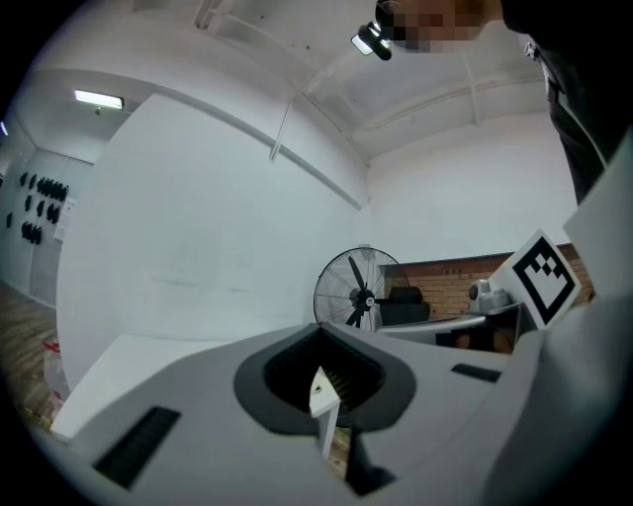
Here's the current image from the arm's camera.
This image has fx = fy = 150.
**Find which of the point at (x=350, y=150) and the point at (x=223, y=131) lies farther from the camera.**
My answer is the point at (x=350, y=150).

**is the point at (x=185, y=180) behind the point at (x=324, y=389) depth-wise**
yes

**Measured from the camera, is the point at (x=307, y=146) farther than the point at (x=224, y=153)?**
yes

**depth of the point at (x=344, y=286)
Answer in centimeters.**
Looks like 108.3 cm.

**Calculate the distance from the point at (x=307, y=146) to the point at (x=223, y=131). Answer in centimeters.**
Roughly 73.2 cm in a straight line.

